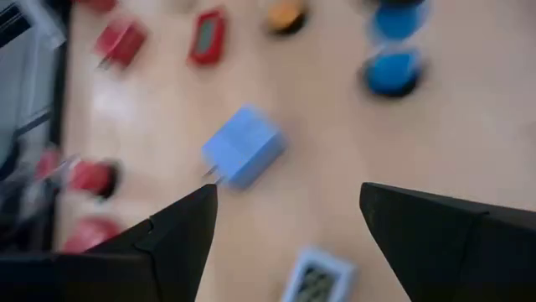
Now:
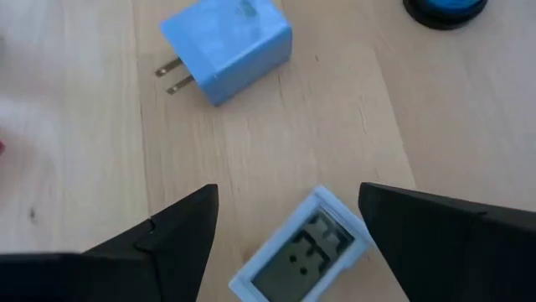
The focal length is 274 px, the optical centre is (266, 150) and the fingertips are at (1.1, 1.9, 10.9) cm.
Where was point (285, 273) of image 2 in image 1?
out of view
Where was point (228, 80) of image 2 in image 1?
[247, 172]
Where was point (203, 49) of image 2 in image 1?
[229, 157]
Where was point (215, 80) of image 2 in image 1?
[239, 174]
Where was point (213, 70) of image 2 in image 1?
[237, 167]
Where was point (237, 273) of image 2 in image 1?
out of view
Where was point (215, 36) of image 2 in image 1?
[236, 146]
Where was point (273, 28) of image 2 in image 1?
[269, 135]
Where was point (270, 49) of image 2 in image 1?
[269, 148]
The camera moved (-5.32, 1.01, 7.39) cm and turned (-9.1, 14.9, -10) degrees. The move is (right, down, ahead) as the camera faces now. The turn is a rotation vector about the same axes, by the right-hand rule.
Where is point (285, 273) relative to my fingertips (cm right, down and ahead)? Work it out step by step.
Same point in image 1: out of view, so can't triangulate
Depth: about 12.7 cm
Right of the camera = (x - centre x) * depth / focal length = (285 - 266) * 12.7 / 274 = 0.9 cm
Down from the camera = (y - centre y) * depth / focal length = (273 - 150) * 12.7 / 274 = 5.7 cm
Offset = (right, down, depth) - fingertips = (0.9, 5.7, 12.7) - (1.1, 1.9, 10.9) = (-0.2, 3.8, 1.8) cm
Between the fingers? no
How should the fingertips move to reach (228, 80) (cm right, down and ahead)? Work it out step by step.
Same point in image 1: (247, 172)
Lens distortion: small
Without the rotation = (247, 172) rotated by (9.1, -14.9, 10) degrees = (173, 118)
Shift in x = 173 - 228 = -55 px
Pixels from centre = 173 - 266 = -93 px
Depth = (focal length * move right - pixels from centre * move ahead) / shift = (274 * (-5.32) - (-93) * 7.39) / (-55) = (-1457.68 - (-687.27)) / (-55) = -770.41 / (-55) = 14.0 cm
Right of the camera = (x - centre x) * depth / focal length = (228 - 266) * 14.0 / 274 = -1.9 cm
Down from the camera = (y - centre y) * depth / focal length = (80 - 150) * 14.0 / 274 = -3.6 cm
Offset = (right, down, depth) - fingertips = (-1.9, -3.6, 14.0) - (1.1, 1.9, 10.9) = (-3.0, -5.5, 3.1) cm
Between the fingers? no
